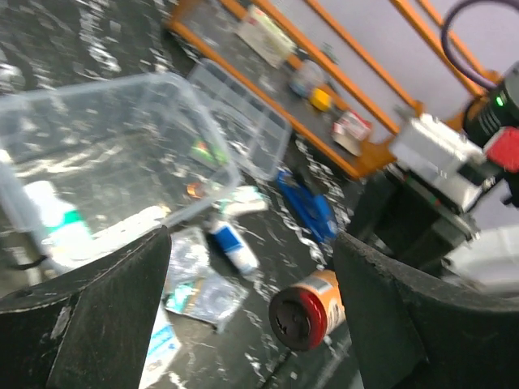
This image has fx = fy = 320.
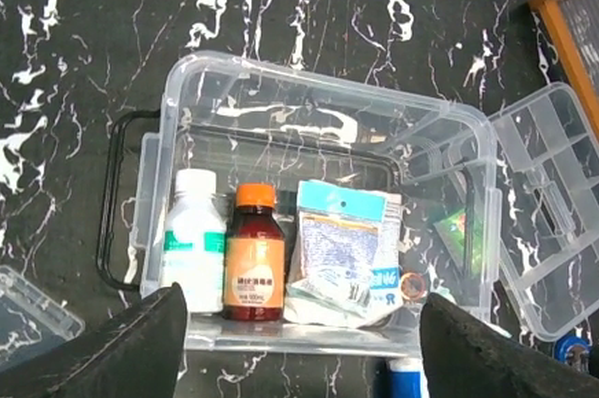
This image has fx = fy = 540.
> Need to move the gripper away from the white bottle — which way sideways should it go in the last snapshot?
right
